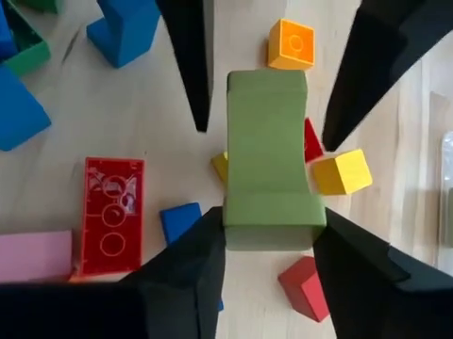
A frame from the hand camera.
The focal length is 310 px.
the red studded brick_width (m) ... 0.03
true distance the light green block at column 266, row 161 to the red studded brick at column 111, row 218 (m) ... 0.11
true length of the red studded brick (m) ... 0.06
